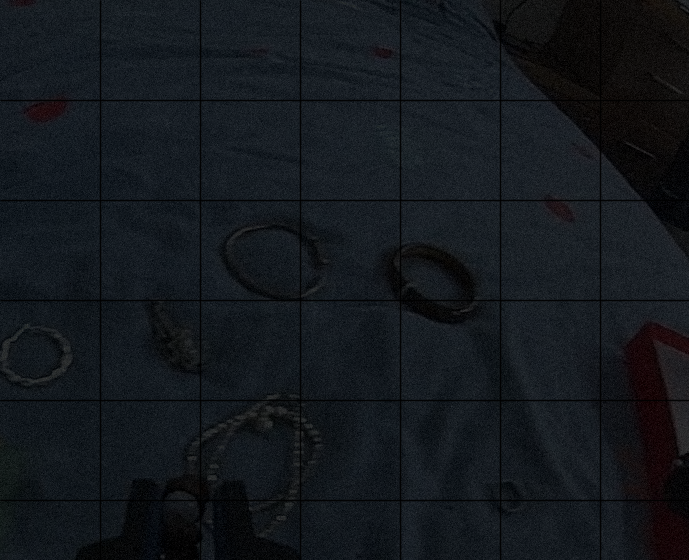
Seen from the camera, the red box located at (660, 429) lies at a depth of 15 inches.
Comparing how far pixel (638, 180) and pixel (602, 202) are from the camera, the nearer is pixel (602, 202).
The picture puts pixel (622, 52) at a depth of 63 inches.
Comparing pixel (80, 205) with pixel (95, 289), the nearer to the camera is pixel (95, 289).
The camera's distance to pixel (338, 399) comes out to 13 inches.
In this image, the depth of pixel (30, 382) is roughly 10 inches.
